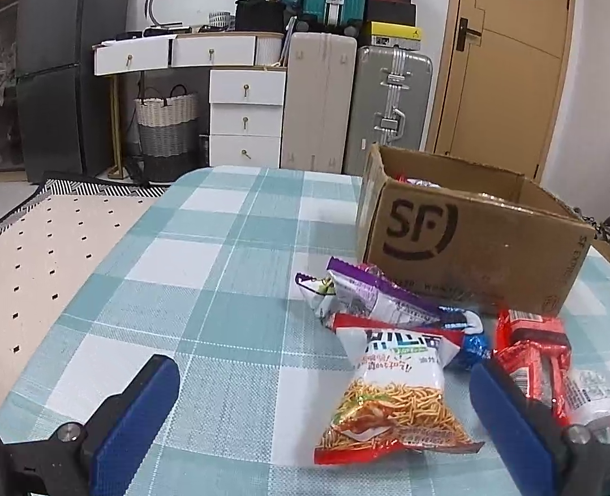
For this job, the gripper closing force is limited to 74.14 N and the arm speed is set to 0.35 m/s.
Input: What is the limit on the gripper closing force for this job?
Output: The gripper closing force is limited to 74.14 N.
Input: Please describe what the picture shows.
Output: The picture shows a gripper above a table with a checked cloth, on which several packaged snacks lie beside an open cardboard box, with furniture and suitcases in the background.
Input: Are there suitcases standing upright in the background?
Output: Yes, there are suitcases standing upright in the background.
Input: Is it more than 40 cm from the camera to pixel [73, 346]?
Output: no
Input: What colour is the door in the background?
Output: The door is light brown.
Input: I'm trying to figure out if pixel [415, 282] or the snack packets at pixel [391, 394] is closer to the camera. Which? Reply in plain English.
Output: The snack packets at pixel [391, 394] is closest.
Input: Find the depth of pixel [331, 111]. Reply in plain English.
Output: Its depth is about 151.4 cm.
